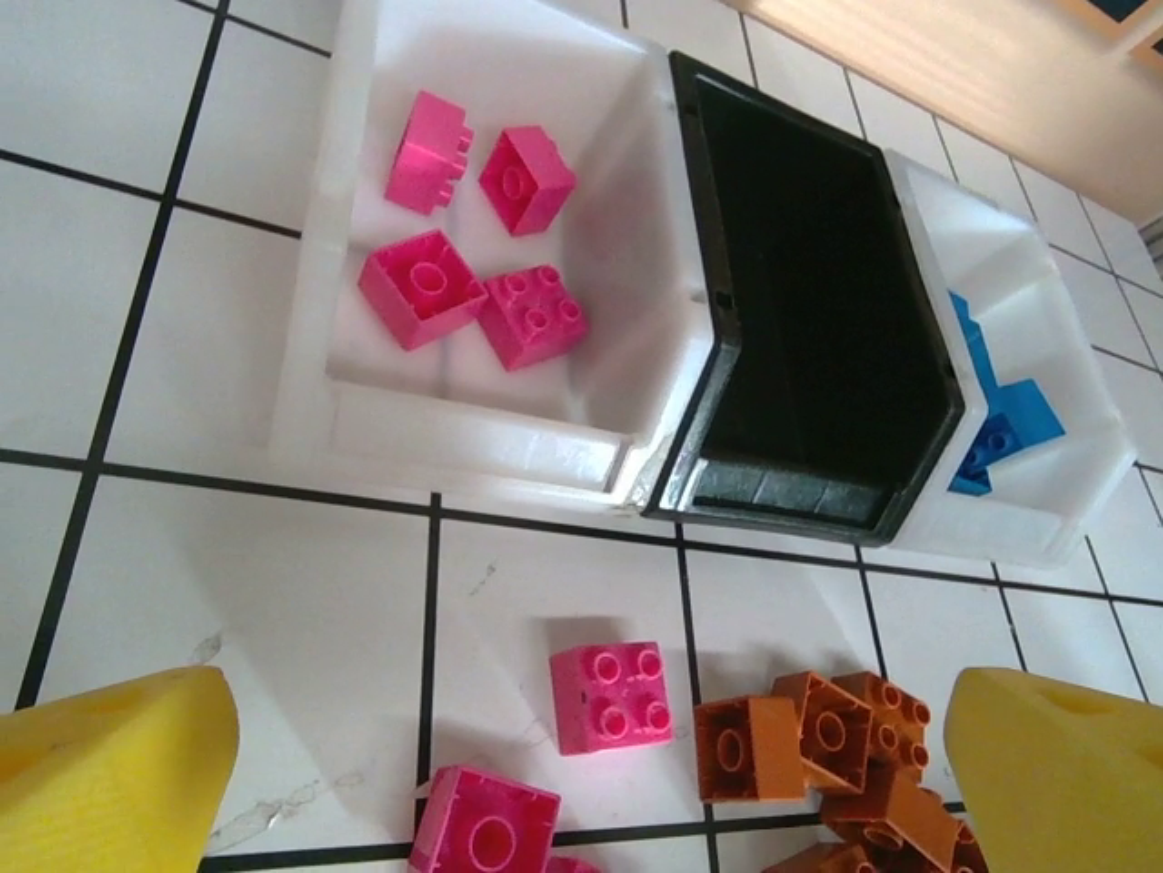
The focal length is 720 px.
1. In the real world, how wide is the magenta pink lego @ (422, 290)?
36 mm
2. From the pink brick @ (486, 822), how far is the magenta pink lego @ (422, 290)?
Just about 167 mm.
